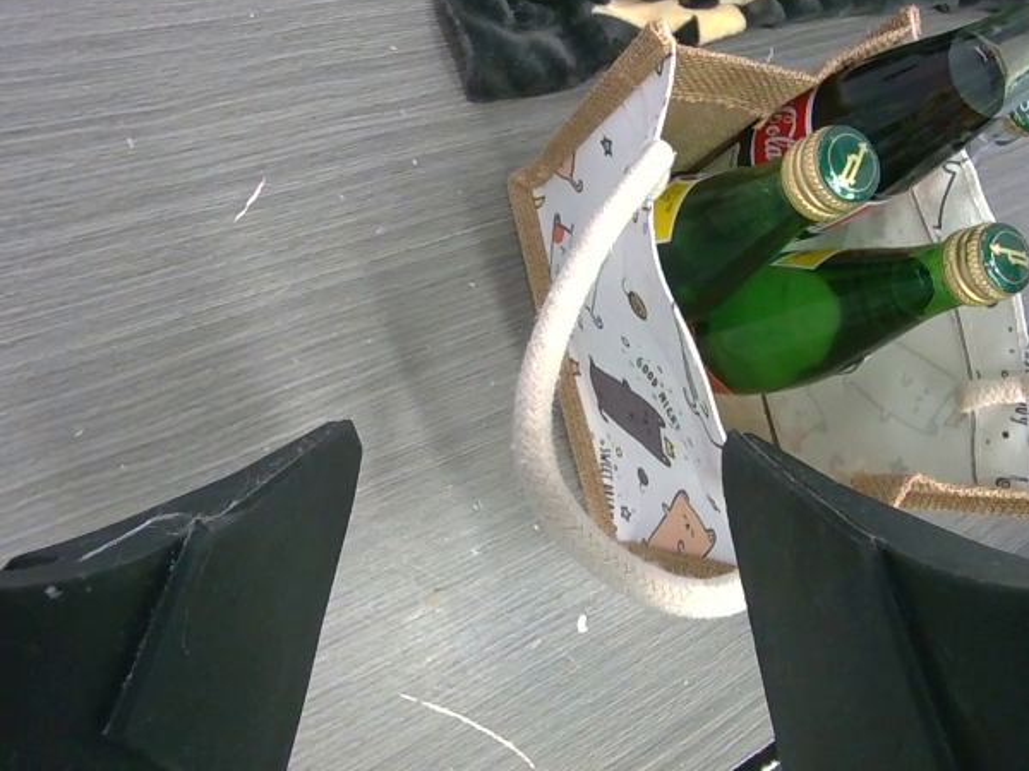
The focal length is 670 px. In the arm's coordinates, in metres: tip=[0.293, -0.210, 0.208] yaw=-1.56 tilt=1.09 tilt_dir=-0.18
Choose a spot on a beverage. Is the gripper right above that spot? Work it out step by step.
Beverage: pixel (920, 98)
Spot straight below the gripper: (532, 440)
Gap right in the image ≈ 0.138 m
Gap up in the image ≈ 0.121 m
Image right, in the arm's axes = (cos(yaw), sin(yaw)) = (cos(-1.56), sin(-1.56)) = (0.011, -1.000)
Image up, in the arm's axes = (-sin(yaw), cos(yaw)) = (1.000, 0.011)
Move = gap right * image right + gap up * image up = 0.138 * (0.011, -1.000) + 0.121 * (1.000, 0.011) = (0.123, -0.137) m
New position = tip + move = (0.293, -0.210) + (0.123, -0.137) = (0.416, -0.347) m
Distance to move = sqrt(0.123^2 + (-0.137)^2) = 0.184 m
Lined up (within 0.02 m)? 0.184 >= 0.02, so no
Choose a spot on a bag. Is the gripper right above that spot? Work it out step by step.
Bag: pixel (645, 420)
Spot straight below the gripper: (532, 440)
Gap right in the image ≈ 0.093 m
Gap up in the image ≈ 0.018 m
Image right, in the arm's axes = (cos(yaw), sin(yaw)) = (cos(-1.56), sin(-1.56)) = (0.011, -1.000)
Image up, in the arm's axes = (-sin(yaw), cos(yaw)) = (1.000, 0.011)
Move = gap right * image right + gap up * image up = 0.093 * (0.011, -1.000) + 0.018 * (1.000, 0.011) = (0.019, -0.093) m
New position = tip + move = (0.293, -0.210) + (0.019, -0.093) = (0.312, -0.303) m
Distance to move = sqrt(0.019^2 + (-0.093)^2) = 0.095 m
Lined up (within 0.02 m)? 0.095 >= 0.02, so no
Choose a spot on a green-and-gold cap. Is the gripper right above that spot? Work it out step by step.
Green-and-gold cap: pixel (832, 167)
Spot straight below the gripper: (532, 440)
Gap right in the image ≈ 0.095 m
Gap up in the image ≈ 0.085 m
Image right, in the arm's axes = (cos(yaw), sin(yaw)) = (cos(-1.56), sin(-1.56)) = (0.011, -1.000)
Image up, in the arm's axes = (-sin(yaw), cos(yaw)) = (1.000, 0.011)
Move = gap right * image right + gap up * image up = 0.095 * (0.011, -1.000) + 0.085 * (1.000, 0.011) = (0.086, -0.094) m
New position = tip + move = (0.293, -0.210) + (0.086, -0.094) = (0.379, -0.304) m
Distance to move = sqrt(0.086^2 + (-0.094)^2) = 0.127 m
Lined up (within 0.02 m)? 0.127 >= 0.02, so no
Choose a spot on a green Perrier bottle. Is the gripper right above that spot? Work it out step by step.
Green Perrier bottle: pixel (813, 312)
Spot straight below the gripper: (532, 440)
Gap right in the image ≈ 0.150 m
Gap up in the image ≈ 0.062 m
Image right, in the arm's axes = (cos(yaw), sin(yaw)) = (cos(-1.56), sin(-1.56)) = (0.011, -1.000)
Image up, in the arm's axes = (-sin(yaw), cos(yaw)) = (1.000, 0.011)
Move = gap right * image right + gap up * image up = 0.150 * (0.011, -1.000) + 0.062 * (1.000, 0.011) = (0.064, -0.149) m
New position = tip + move = (0.293, -0.210) + (0.064, -0.149) = (0.357, -0.359) m
Distance to move = sqrt(0.064^2 + (-0.149)^2) = 0.162 m
Lined up (within 0.02 m)? 0.162 >= 0.02, so no
